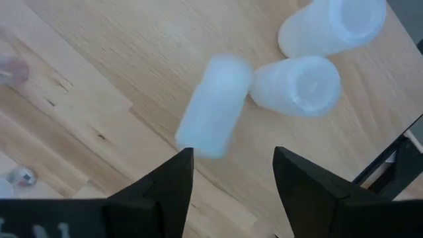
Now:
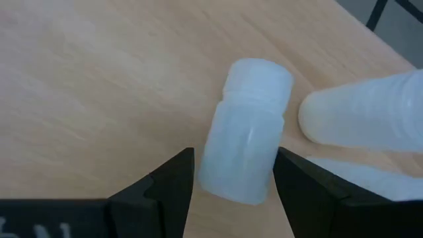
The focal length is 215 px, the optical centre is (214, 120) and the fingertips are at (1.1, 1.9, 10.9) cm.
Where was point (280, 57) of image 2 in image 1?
out of view
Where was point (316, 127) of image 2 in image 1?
[286, 43]
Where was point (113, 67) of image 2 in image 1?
out of view
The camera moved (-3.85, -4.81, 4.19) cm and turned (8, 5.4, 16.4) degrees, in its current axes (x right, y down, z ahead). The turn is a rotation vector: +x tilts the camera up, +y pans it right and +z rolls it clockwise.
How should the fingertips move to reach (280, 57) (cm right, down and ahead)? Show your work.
In image 1: out of view, so can't triangulate
Depth by eye ~ 12.7 cm
Right of the camera = (x - centre x) * depth / focal length = (280 - 214) * 12.7 / 215 = 3.9 cm
Down from the camera = (y - centre y) * depth / focal length = (57 - 120) * 12.7 / 215 = -3.7 cm
Offset = (right, down, depth) - fingertips = (3.9, -3.7, 12.7) - (1.1, 1.9, 10.9) = (2.8, -5.6, 1.8) cm
Would the fingertips close on that exact spot? no
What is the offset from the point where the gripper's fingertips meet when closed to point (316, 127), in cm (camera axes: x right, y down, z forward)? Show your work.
In image 1: (286, 43)
Lens distortion: small
With the camera's turn undone = (286, 43) rotated by (-8, -5.4, -16.4) degrees = (243, 63)
Shift in x = 243 - 316 = -73 px
Pixels from centre = 243 - 214 = 29 px
Depth = (focal length * move right - pixels from centre * move ahead) / shift = (215 * (-3.85) - 29 * 4.19) / (-73) = (-827.75 - 121.51) / (-73) = -949.26 / (-73) = 13.0 cm
Right of the camera = (x - centre x) * depth / focal length = (316 - 214) * 13.0 / 215 = 6.2 cm
Down from the camera = (y - centre y) * depth / focal length = (127 - 120) * 13.0 / 215 = 0.4 cm
Offset = (right, down, depth) - fingertips = (6.2, 0.4, 13.0) - (1.1, 1.9, 10.9) = (5.1, -1.5, 2.1) cm
Would the fingertips close on that exact spot? no
